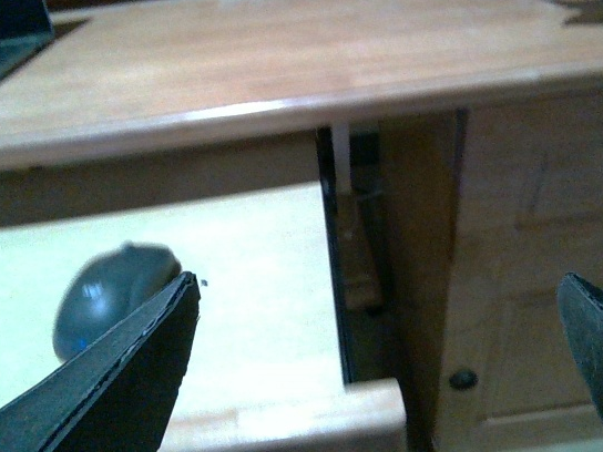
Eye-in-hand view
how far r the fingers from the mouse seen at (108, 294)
About 0.214 meters straight-line.
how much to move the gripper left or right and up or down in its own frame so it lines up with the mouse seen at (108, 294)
Move the gripper 0.143 meters to the left and 0.111 meters down.
